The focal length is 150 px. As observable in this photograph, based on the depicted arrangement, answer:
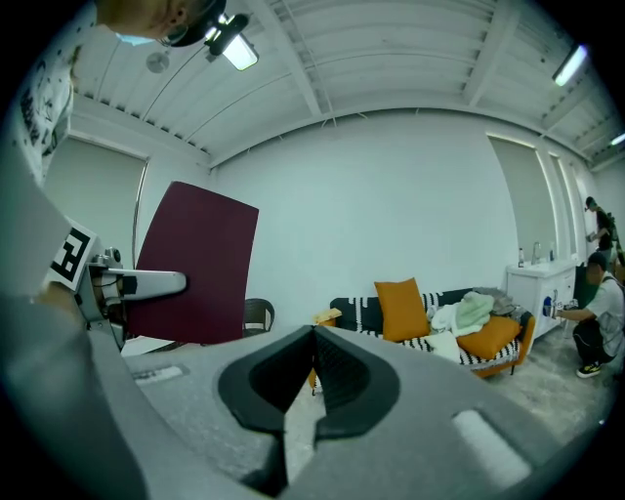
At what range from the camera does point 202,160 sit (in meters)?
1.80

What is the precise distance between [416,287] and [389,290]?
0.26 meters

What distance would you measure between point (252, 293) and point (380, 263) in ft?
5.06

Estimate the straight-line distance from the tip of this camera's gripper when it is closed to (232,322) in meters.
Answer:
0.18

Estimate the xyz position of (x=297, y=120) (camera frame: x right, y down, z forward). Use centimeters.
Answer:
(-19.5, -162.2, 146.7)

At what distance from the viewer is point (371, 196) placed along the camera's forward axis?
1.33m

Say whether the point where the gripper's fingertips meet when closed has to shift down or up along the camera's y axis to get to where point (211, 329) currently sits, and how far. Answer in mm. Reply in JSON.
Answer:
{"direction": "down", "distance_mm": 73}

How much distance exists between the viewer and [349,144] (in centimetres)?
139.7

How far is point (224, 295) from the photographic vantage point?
0.739ft

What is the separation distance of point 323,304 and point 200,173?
104.26 inches

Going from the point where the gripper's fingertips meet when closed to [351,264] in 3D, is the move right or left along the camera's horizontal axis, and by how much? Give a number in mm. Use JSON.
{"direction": "right", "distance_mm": 370}

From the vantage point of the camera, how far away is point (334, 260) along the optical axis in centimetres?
144.0

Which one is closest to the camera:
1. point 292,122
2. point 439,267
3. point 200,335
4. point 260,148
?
point 200,335

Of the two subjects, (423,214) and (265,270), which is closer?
(423,214)

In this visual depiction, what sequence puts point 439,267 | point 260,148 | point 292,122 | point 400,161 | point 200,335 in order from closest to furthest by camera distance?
point 200,335
point 439,267
point 400,161
point 292,122
point 260,148

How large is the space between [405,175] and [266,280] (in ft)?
6.23

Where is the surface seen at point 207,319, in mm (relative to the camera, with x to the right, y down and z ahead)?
(-170, 110, 195)

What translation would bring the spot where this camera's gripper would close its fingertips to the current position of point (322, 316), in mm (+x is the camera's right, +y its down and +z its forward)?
(88, 501, 1084)

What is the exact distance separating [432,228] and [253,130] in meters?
2.41

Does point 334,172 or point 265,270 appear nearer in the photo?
point 334,172

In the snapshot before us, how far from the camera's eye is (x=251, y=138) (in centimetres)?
167.9

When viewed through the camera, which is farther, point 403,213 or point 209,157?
point 209,157

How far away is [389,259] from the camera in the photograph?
1269mm

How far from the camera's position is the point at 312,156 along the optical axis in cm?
153.9

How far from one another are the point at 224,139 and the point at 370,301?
2.78 m

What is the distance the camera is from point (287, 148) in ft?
5.40

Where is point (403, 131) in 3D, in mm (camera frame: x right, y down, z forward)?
(985, -1311, 1190)
